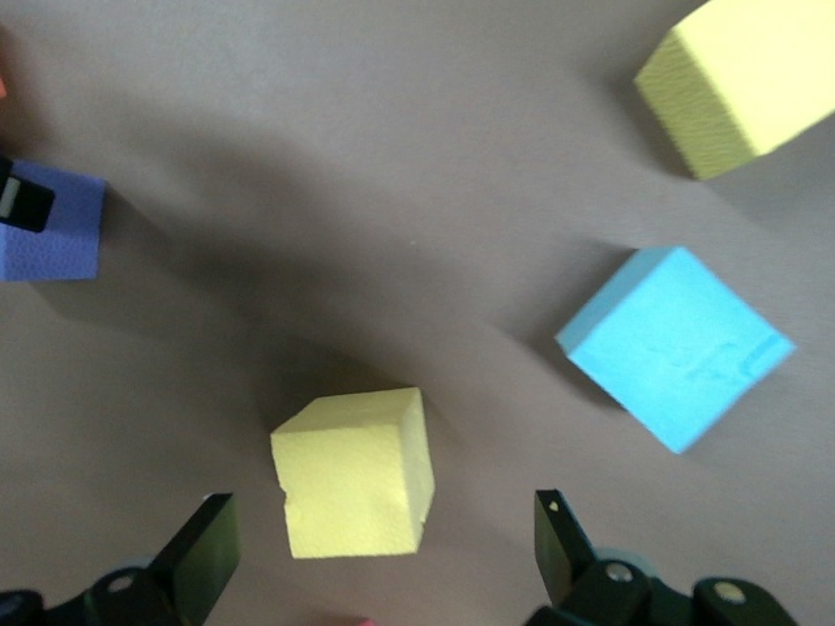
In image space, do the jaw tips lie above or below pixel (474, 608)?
In the picture, the jaw tips are above pixel (474, 608).
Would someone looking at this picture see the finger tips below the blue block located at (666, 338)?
Yes.
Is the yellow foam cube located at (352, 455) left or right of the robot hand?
I'd say left.
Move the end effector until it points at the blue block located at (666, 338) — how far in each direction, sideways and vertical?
Jog 108 mm right and 46 mm up.
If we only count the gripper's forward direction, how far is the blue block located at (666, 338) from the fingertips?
Close to 38 mm.
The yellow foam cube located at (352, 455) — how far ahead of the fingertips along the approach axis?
Approx. 47 mm.
